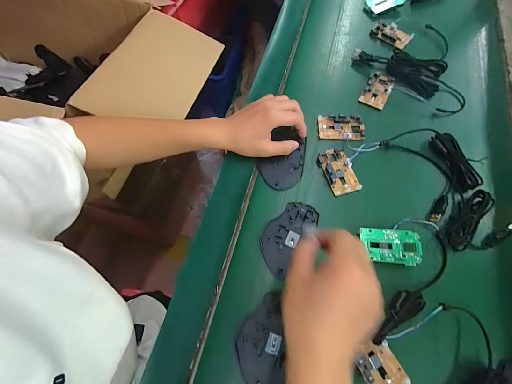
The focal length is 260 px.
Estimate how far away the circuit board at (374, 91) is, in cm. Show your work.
Endpoints: (384, 73), (368, 106)
Real size ≈ 6.6 cm
Size in pixels = sqrt((384 - 368)^2 + (106 - 73)^2) = 37 px
Depth = focal length * real size / size in pixels = 260 * 6.6 / 37 = 46.4 cm
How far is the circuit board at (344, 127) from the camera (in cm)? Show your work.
Endpoints: (317, 126), (364, 128)
Real size ≈ 8.1 cm
Size in pixels = sqrt((364 - 317)^2 + (128 - 126)^2) = 47 px
Depth = focal length * real size / size in pixels = 260 * 8.1 / 47 = 44.8 cm
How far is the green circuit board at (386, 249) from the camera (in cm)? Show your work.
Endpoints: (360, 240), (421, 246)
Real size ≈ 8.4 cm
Size in pixels = sqrt((421 - 360)^2 + (246 - 240)^2) = 61 px
Depth = focal length * real size / size in pixels = 260 * 8.4 / 61 = 35.8 cm
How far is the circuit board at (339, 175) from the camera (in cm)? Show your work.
Endpoints: (327, 150), (349, 193)
Real size ≈ 7.6 cm
Size in pixels = sqrt((349 - 327)^2 + (193 - 150)^2) = 48 px
Depth = focal length * real size / size in pixels = 260 * 7.6 / 48 = 41.2 cm
